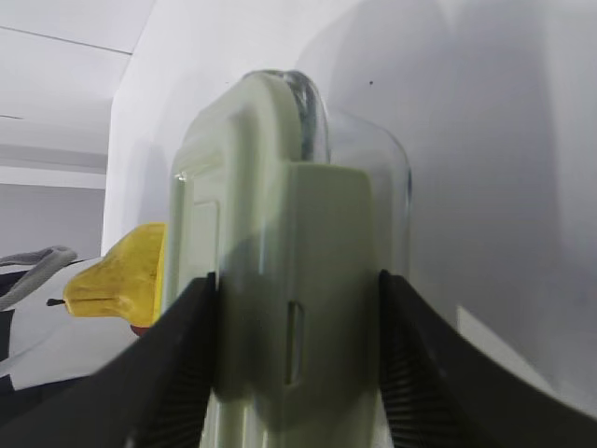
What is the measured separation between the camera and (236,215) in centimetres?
11.7

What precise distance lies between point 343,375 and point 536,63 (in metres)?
0.088

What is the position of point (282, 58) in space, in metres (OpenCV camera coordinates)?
(-0.010, -0.078, 0.242)

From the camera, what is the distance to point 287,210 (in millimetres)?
105

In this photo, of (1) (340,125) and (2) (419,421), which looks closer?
(2) (419,421)

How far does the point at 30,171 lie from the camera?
132.2cm

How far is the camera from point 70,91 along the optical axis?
2.803 feet

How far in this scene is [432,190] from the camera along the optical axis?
0.142 meters

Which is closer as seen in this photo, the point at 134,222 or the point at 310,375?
the point at 310,375

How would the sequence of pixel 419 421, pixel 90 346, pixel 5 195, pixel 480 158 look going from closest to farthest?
pixel 419 421 < pixel 480 158 < pixel 90 346 < pixel 5 195

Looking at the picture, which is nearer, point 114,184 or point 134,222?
point 134,222

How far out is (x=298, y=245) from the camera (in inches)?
4.09

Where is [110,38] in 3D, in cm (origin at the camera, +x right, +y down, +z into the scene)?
(-27.6, -24.4, 67.0)

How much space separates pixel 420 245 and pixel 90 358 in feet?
1.029

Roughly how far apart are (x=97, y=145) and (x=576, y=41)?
1.242 metres

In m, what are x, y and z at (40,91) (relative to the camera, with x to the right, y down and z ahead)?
(-0.476, -0.212, 0.845)

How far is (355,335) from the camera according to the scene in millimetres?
108

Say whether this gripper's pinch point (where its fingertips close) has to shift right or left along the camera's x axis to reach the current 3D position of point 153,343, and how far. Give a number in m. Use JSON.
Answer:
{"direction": "left", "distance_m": 0.025}

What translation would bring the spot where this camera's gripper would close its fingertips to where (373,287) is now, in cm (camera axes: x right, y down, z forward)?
(1.9, -0.6, -1.0)

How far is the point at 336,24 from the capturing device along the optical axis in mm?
197

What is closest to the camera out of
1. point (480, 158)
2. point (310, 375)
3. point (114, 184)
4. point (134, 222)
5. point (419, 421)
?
point (419, 421)

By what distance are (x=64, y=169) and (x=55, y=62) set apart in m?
0.714

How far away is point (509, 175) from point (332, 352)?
63mm

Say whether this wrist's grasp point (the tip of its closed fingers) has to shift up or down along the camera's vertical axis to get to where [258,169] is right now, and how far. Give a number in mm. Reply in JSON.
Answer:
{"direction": "up", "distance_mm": 35}

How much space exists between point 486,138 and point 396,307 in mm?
57

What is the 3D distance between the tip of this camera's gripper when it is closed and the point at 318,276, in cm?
2.0

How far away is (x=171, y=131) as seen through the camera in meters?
0.450
